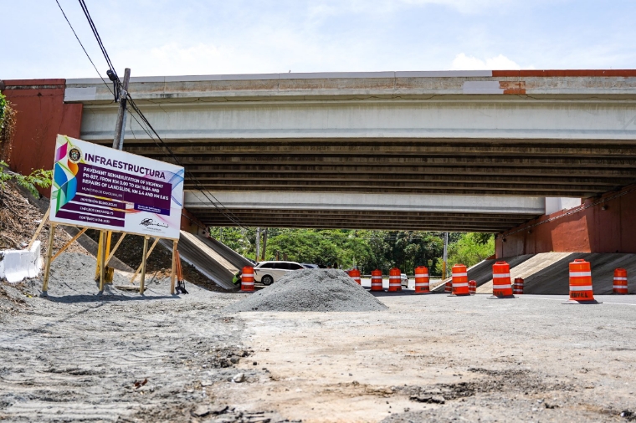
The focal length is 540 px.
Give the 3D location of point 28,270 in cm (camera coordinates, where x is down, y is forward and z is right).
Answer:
(145, 1341, -714)

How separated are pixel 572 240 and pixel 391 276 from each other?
10.3 meters

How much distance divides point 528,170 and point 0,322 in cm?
2288

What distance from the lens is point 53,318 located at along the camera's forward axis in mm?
9641

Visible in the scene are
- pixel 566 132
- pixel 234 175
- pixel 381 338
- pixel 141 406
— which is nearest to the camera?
pixel 141 406

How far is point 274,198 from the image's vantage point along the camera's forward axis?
35688mm

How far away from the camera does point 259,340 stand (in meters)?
7.22

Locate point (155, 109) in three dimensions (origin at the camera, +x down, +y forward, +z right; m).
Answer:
(-4.19, 22.41, -6.70)

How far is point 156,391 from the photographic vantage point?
13.6ft

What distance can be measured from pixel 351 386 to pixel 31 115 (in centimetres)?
2309

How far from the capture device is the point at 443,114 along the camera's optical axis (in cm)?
2062

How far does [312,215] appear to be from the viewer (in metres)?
39.3

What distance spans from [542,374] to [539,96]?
56.5 ft

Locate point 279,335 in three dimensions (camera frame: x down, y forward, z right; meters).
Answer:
(1.80, 7.87, -0.56)

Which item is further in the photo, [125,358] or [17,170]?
[17,170]

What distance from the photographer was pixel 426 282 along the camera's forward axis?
82.2ft

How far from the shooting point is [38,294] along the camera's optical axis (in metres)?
12.8

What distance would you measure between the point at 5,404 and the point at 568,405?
388cm

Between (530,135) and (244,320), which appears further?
(530,135)

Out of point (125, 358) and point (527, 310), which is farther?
point (527, 310)

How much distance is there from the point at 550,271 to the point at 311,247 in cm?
4969

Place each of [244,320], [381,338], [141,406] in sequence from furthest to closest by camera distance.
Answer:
[244,320] → [381,338] → [141,406]

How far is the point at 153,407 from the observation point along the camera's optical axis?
371 centimetres
